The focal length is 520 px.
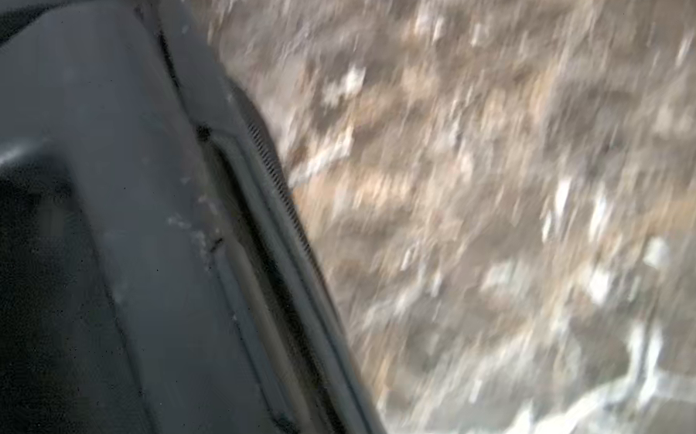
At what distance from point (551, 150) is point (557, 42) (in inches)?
2.26

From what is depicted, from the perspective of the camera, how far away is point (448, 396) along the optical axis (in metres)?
0.28

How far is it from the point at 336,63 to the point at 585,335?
191 millimetres

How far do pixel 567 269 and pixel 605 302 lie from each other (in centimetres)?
2.2

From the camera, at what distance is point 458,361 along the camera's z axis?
286mm

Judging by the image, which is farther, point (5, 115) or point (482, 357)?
point (482, 357)

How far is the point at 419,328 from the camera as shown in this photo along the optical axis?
0.29 m

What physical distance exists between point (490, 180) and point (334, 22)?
0.13 metres

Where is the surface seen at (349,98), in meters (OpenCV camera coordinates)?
(-0.001, -0.066, 0.314)

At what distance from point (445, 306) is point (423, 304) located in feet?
0.04

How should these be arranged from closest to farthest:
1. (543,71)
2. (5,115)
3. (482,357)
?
(5,115) < (482,357) < (543,71)

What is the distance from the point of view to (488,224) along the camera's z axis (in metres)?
0.30

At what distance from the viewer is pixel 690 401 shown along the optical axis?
27.8 cm

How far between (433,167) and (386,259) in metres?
0.06

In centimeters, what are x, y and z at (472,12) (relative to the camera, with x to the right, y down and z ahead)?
(6.9, -11.0, 31.8)

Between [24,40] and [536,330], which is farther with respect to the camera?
[536,330]

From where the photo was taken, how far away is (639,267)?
290 mm

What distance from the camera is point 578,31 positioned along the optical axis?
1.024 ft

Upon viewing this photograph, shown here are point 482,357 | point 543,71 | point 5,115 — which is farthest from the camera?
point 543,71

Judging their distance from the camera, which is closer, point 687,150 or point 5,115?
point 5,115

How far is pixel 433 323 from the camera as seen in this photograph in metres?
0.29

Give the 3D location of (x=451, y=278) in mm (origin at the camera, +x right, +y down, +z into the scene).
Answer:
(52, 31, 293)

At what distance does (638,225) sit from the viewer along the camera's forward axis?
293 millimetres
